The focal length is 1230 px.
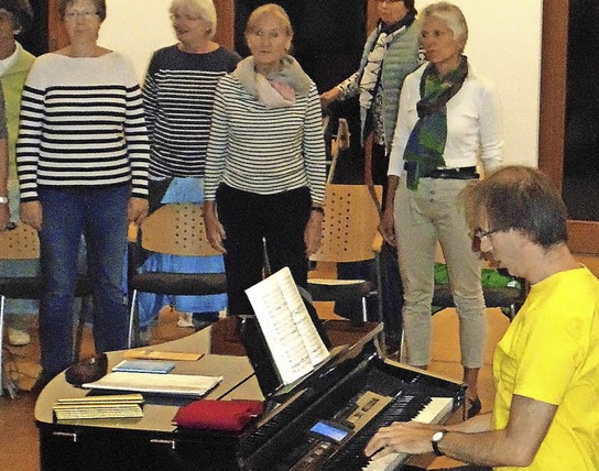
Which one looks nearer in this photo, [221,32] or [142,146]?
[142,146]

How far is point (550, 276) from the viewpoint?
7.90 feet

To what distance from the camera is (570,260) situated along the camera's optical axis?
242 cm

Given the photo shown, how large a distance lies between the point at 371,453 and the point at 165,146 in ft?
9.90

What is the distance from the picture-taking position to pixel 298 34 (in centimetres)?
833

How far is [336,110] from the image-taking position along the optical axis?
8210 mm

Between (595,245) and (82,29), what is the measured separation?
4314 mm

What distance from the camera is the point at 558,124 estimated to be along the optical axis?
7.83m

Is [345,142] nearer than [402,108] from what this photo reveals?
No

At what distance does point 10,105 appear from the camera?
5.43 meters

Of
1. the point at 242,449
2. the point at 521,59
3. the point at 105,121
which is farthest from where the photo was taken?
the point at 521,59

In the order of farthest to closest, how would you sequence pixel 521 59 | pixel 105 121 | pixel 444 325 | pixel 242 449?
pixel 521 59, pixel 444 325, pixel 105 121, pixel 242 449

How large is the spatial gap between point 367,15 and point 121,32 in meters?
1.69

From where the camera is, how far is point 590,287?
239cm

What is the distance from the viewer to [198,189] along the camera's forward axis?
531cm

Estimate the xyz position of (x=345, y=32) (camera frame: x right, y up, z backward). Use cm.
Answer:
(30, 135, -822)

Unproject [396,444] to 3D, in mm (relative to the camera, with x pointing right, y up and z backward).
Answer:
(199, -425, -2508)

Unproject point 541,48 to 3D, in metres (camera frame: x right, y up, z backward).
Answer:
(1.51, 1.17, -7.73)

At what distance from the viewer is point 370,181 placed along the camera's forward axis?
23.2 ft

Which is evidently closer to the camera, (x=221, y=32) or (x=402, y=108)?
(x=402, y=108)

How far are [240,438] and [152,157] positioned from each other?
3175mm

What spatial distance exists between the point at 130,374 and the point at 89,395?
0.52ft

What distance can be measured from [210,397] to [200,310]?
308 centimetres
